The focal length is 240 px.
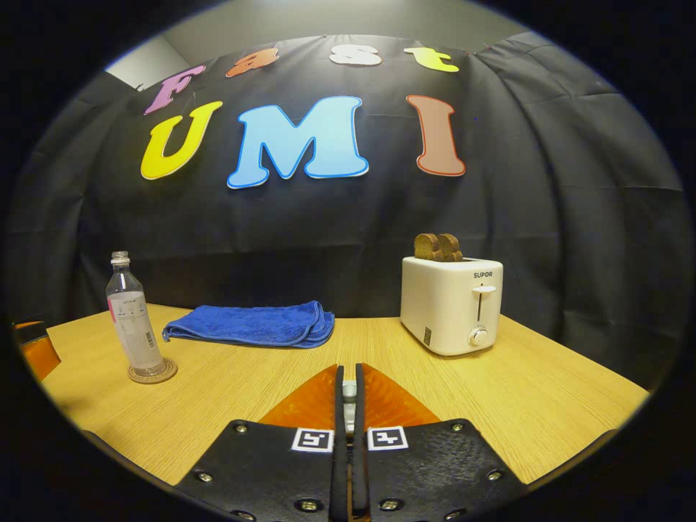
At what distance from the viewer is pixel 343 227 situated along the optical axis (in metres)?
0.510

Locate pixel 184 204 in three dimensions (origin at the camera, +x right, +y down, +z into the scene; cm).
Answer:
(-44.1, -17.8, 49.4)

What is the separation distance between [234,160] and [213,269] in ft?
1.056

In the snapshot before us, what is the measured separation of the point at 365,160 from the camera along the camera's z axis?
19.85 inches

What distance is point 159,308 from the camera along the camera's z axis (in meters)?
0.517

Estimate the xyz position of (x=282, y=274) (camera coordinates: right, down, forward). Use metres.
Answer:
(-0.151, 0.035, 0.518)

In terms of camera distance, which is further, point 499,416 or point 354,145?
point 354,145

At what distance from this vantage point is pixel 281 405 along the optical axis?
0.283 feet

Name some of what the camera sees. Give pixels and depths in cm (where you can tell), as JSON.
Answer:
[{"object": "wooden table", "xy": [533, 391]}, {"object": "white toaster", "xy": [451, 304], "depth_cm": 28.9}, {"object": "round coaster", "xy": [152, 374]}, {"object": "teapot lid", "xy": [349, 391], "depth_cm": 10.3}, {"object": "folded blue towel", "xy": [251, 325], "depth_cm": 41.3}]

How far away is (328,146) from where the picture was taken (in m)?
0.500

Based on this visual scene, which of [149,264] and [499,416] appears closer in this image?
[499,416]

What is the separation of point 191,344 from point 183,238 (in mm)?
331

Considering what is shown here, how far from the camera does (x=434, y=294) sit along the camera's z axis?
12.32 inches

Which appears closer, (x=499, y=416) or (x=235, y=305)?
(x=499, y=416)

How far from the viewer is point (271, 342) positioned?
14.48 inches

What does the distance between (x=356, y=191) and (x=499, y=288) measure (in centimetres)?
37.6

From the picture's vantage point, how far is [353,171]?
0.504m

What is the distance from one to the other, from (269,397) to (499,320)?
1.571 feet
